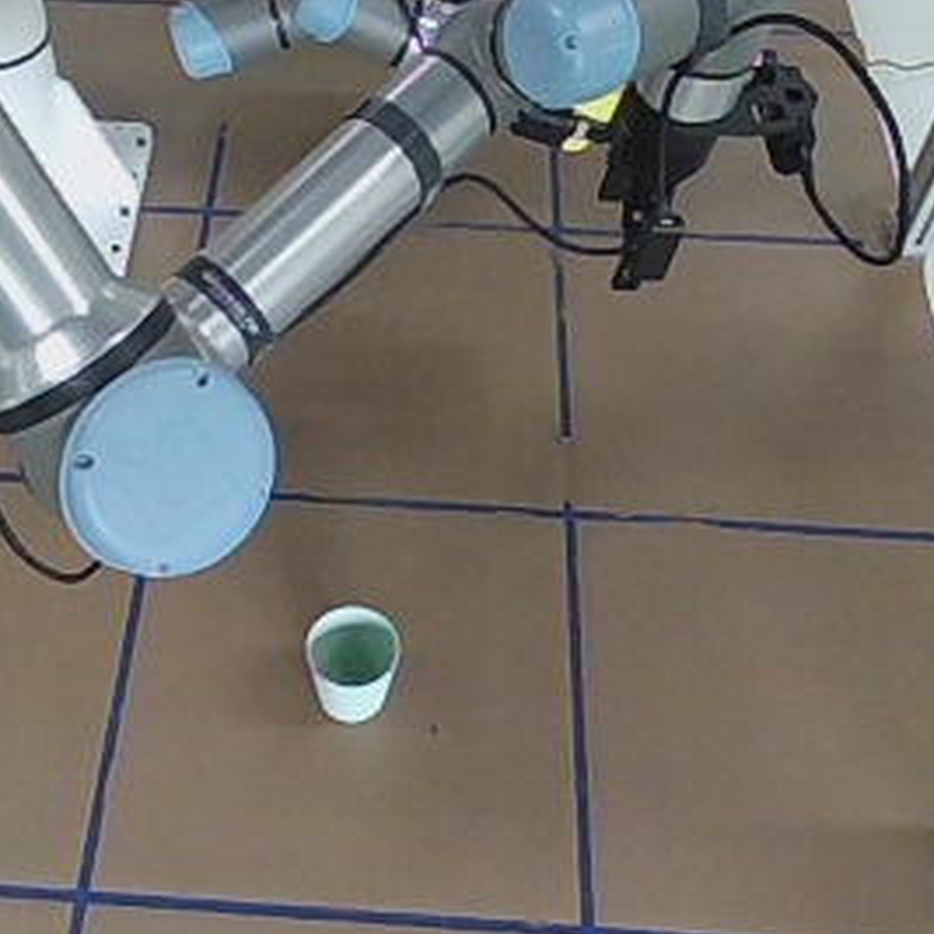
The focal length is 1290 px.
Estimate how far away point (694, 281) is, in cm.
142.2
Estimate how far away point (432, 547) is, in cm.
121.8
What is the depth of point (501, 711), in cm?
111.6
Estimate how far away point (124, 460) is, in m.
0.651
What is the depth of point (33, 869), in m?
1.033
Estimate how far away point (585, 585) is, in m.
1.186
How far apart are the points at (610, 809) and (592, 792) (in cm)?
2.0
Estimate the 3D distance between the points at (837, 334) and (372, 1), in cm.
60.0
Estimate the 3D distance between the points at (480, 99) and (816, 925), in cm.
67.4
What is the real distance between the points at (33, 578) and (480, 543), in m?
0.418
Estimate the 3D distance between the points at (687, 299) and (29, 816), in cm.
87.1
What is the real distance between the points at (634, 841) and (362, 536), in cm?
37.0
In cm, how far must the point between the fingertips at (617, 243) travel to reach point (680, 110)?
18.8
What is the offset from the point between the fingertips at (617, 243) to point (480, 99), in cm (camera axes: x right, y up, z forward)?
-13.5, 5.3, -19.3
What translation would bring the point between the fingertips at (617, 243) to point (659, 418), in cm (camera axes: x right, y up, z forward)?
9.5, -12.3, 23.6
